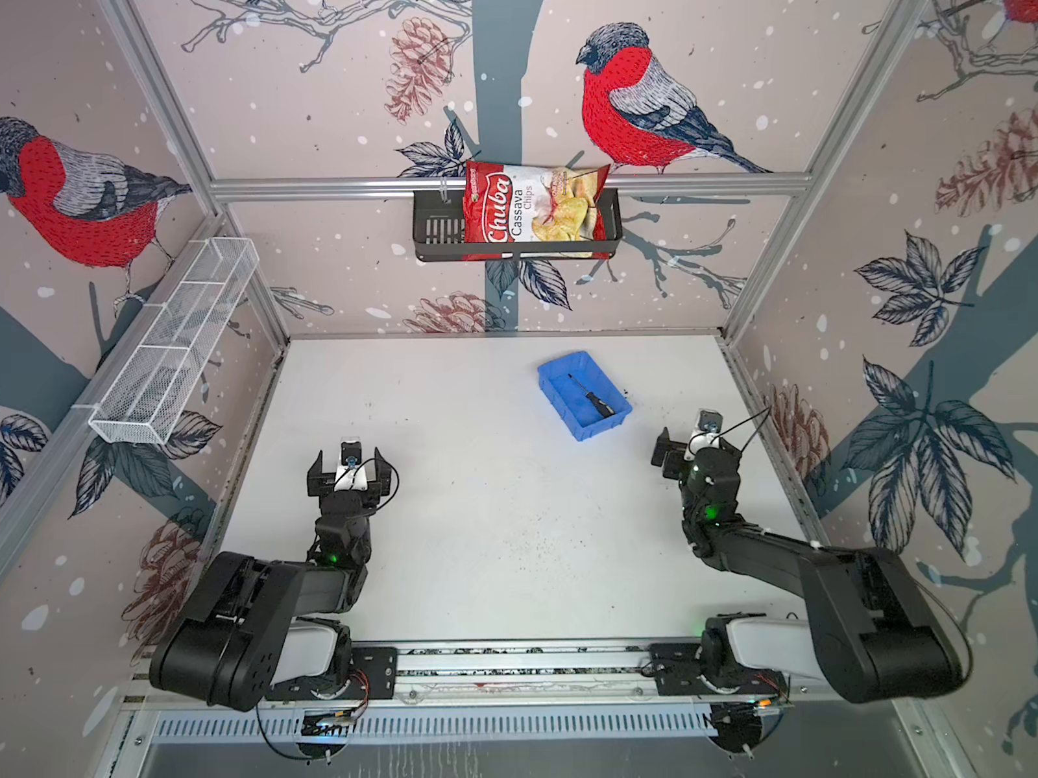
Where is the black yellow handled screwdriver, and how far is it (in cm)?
(604, 410), 105.3 cm
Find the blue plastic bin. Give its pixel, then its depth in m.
(566, 381), 1.126 m
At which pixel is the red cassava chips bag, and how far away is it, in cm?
(502, 202), 89.1 cm
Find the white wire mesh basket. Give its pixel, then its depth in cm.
(143, 405), 70.8 cm
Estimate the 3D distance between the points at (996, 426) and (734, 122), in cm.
63.2
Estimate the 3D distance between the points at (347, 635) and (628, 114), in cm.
100.2
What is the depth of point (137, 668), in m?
0.758
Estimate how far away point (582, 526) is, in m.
0.905
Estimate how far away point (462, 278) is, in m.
1.155
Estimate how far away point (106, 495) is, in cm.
70.9
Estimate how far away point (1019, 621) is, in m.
0.598
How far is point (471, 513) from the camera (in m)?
0.922
